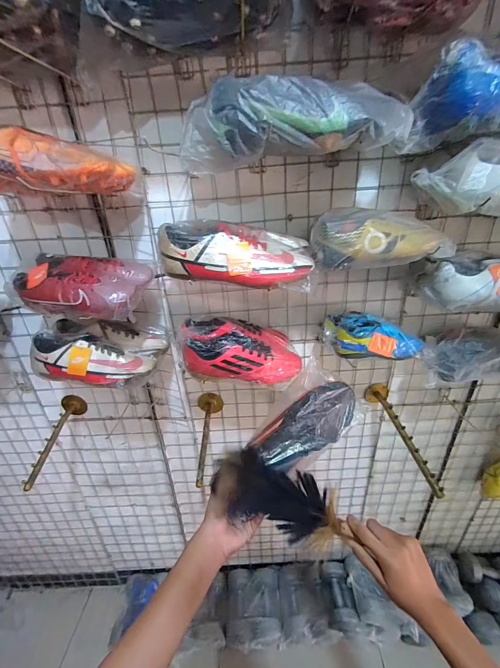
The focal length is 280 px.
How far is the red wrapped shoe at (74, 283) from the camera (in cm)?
56.0
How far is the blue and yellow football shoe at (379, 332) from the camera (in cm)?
63.0
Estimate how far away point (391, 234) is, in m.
0.466
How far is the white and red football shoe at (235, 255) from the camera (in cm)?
52.2
